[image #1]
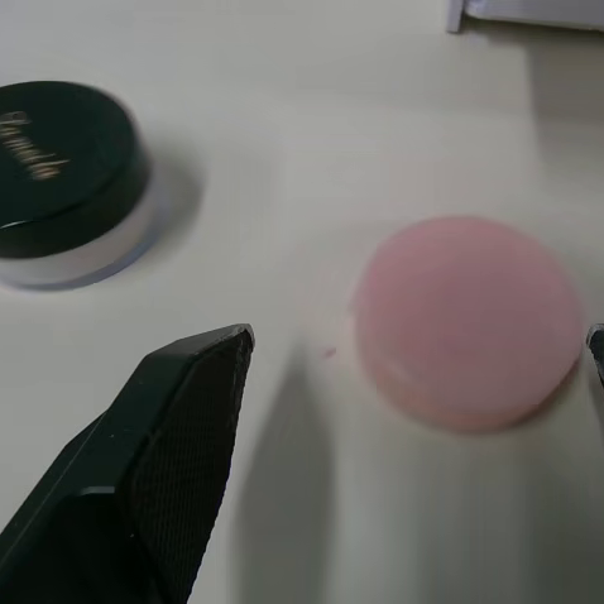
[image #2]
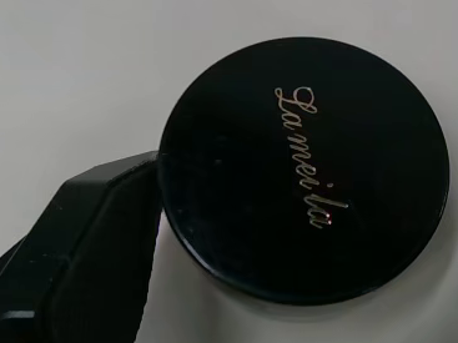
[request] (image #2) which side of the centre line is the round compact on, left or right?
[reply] right
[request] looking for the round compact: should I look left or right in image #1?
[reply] left
